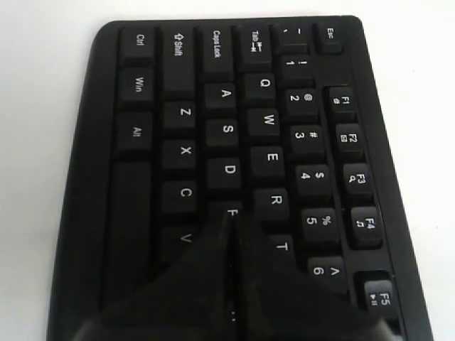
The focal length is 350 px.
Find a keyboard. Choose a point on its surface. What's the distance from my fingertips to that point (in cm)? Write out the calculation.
Where the fingertips would meet: at (231, 254), depth ≈ 12.0 cm
Keyboard: at (153, 85), depth ≈ 16.3 cm
Ahead = object depth − fingertip depth = 16.3 − 12.0 = 4.3 cm
Right of the fingertips ≈ -3.6 cm
Down from the fingertips ≈ -6.7 cm
Distance = √(ahead² + right² + down²) = √(4.3² + (-3.6)² + (-6.7)²) = 8.7 cm
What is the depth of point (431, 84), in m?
0.20
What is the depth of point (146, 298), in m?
0.06
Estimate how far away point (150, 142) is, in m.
0.15
